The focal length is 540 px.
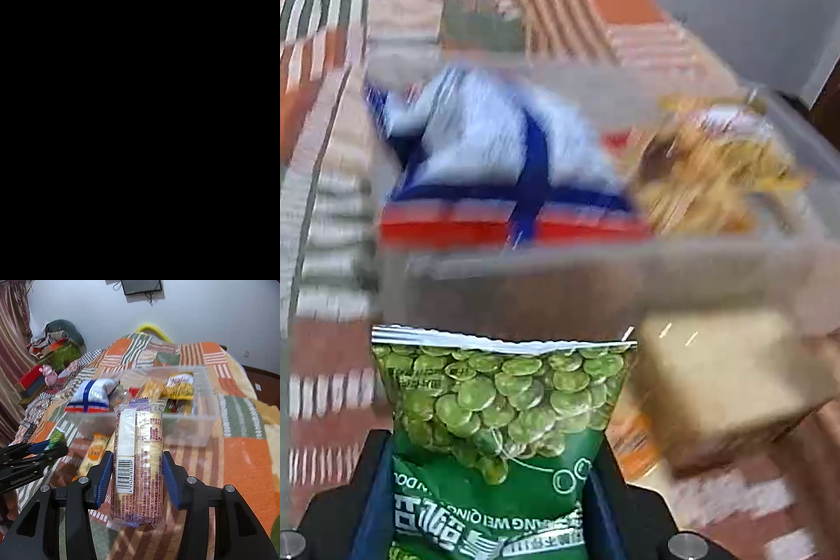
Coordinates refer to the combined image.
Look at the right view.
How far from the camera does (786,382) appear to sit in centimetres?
19.6

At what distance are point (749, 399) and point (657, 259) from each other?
0.207 ft

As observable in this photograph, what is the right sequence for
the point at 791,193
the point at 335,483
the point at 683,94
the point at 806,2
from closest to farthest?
the point at 335,483, the point at 791,193, the point at 683,94, the point at 806,2

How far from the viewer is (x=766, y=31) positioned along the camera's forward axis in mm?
1902

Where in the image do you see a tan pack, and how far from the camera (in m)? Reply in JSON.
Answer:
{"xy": [741, 383], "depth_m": 0.191}

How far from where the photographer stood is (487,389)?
104 millimetres

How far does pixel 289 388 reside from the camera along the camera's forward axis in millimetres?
194

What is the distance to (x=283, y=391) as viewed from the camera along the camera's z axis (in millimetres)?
192

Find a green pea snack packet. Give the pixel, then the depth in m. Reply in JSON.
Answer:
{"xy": [503, 444], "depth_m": 0.099}

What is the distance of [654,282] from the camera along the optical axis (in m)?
0.19

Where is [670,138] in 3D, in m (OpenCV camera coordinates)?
(0.054, -0.067, 0.244)

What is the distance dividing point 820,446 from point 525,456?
0.591 feet

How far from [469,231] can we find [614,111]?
18.7 cm

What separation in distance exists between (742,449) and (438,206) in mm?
147

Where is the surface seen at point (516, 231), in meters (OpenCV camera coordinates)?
(-0.013, -0.015, 0.166)

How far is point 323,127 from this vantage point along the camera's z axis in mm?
326

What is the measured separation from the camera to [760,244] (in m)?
0.20

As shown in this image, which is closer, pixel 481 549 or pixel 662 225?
pixel 481 549

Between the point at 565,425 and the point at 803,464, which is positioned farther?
the point at 803,464
